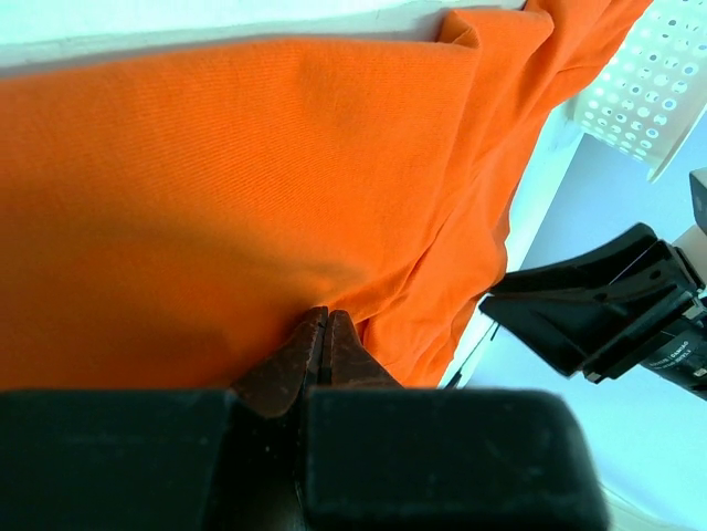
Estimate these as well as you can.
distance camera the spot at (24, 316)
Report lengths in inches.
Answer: Estimated at 2.7 inches.
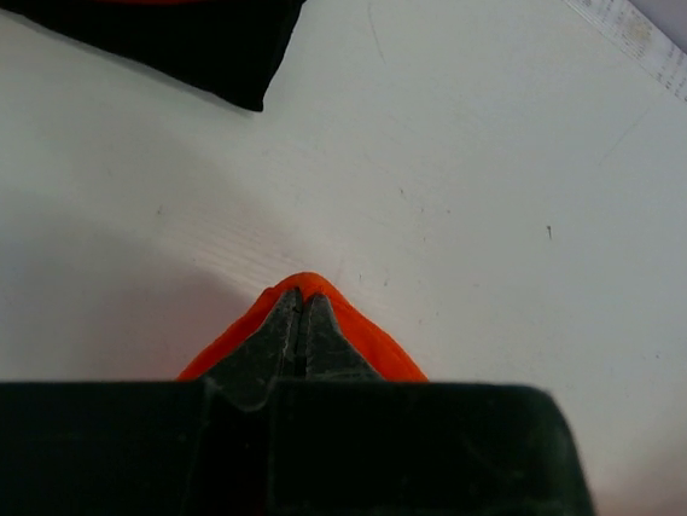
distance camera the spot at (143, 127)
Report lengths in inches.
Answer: Estimated at 9.8 inches.
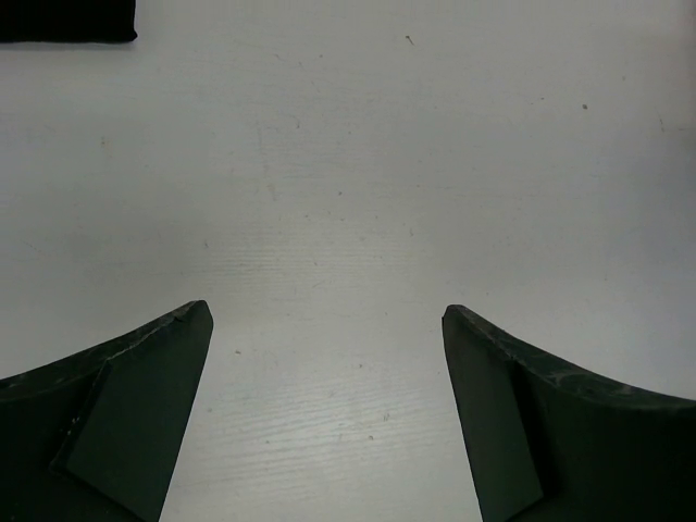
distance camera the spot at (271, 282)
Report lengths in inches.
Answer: Estimated at 12.6 inches.
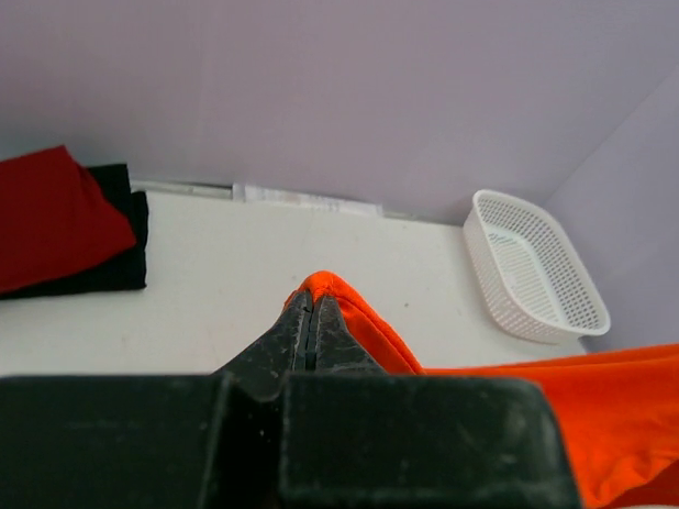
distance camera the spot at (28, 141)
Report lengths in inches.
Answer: Estimated at 25.4 inches.
